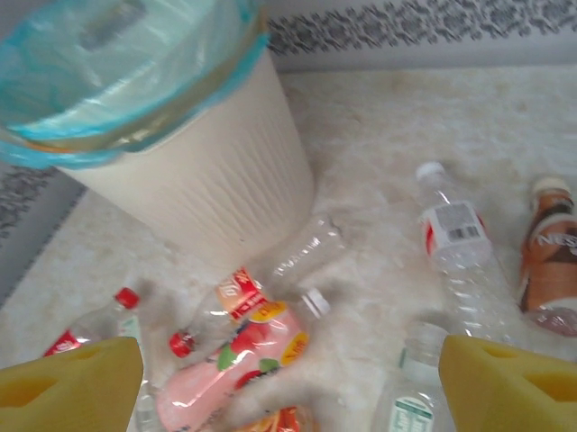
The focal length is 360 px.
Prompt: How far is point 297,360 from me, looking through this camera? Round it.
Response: 16 inches

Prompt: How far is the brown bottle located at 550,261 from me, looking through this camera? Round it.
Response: 12 inches

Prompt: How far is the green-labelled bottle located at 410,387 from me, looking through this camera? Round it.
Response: 12 inches

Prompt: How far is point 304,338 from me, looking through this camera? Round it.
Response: 14 inches

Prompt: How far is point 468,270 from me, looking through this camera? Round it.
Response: 14 inches

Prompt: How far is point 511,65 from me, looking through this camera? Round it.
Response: 21 inches

